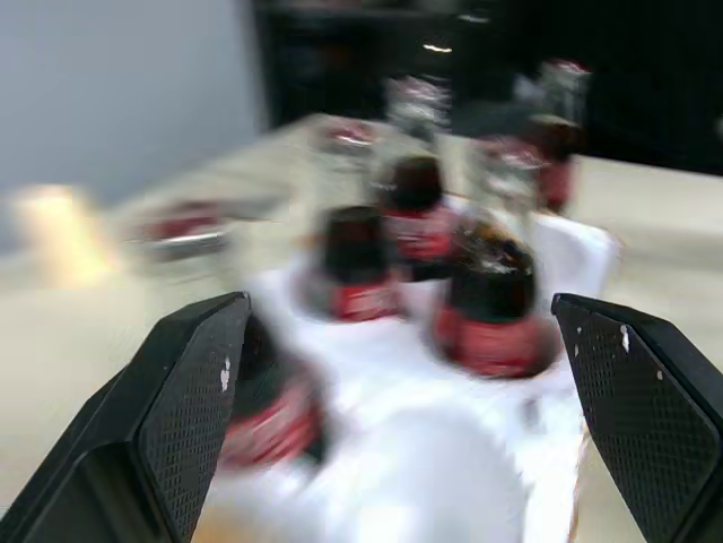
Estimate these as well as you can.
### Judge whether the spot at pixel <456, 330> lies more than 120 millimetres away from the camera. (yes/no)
yes

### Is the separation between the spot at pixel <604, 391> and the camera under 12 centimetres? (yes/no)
yes

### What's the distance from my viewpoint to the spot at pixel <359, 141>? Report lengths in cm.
approx. 20.5 centimetres

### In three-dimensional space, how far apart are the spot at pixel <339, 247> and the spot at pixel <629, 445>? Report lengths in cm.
approx. 16.2 centimetres

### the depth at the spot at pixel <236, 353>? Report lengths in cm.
approx. 9.1 centimetres

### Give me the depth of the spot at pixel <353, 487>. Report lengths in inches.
approx. 6.5 inches

